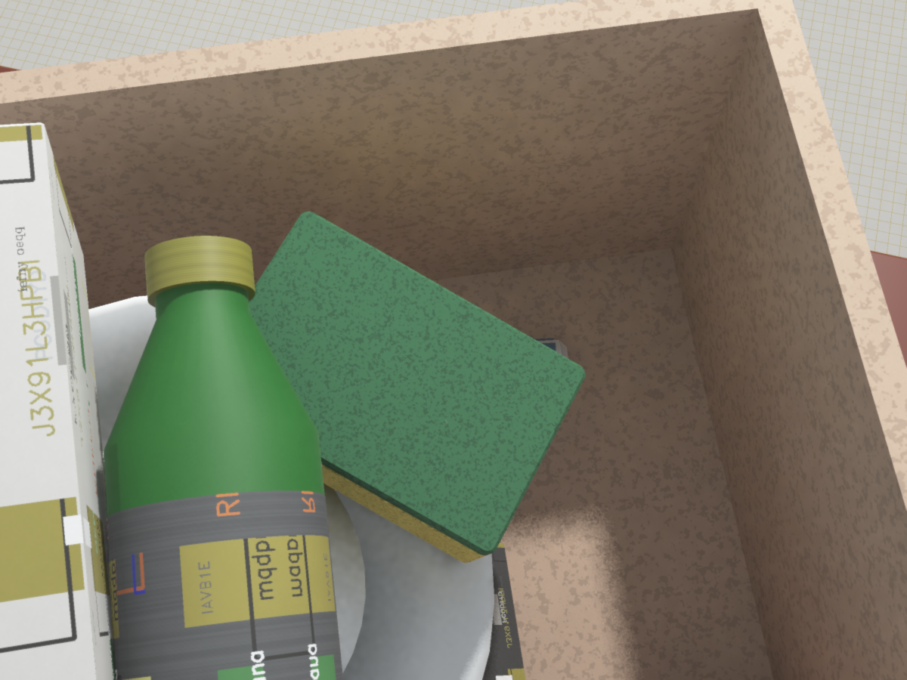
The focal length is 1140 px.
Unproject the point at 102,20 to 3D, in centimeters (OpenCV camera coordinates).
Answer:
(-48.8, -44.5, 159.0)

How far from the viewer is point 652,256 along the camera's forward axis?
511 mm

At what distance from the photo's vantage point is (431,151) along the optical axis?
408 millimetres

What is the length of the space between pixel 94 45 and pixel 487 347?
1.379 metres

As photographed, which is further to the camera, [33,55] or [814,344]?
[33,55]

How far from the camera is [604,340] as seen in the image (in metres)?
0.496

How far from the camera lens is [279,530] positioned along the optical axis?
28.7 cm

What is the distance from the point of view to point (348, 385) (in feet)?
1.133

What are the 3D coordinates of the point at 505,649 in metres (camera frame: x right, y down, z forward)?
(0.019, 0.114, 0.422)

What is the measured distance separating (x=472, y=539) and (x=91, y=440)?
0.370 ft

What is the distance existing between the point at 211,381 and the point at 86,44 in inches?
55.77

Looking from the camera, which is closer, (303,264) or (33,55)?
(303,264)

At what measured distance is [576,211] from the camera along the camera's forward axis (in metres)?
0.467

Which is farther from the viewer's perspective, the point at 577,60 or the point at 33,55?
the point at 33,55

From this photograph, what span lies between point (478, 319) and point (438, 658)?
11.3cm

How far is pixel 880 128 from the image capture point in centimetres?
150.8

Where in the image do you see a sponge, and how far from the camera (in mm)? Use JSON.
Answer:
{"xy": [411, 387], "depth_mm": 349}

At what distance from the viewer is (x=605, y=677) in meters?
0.443
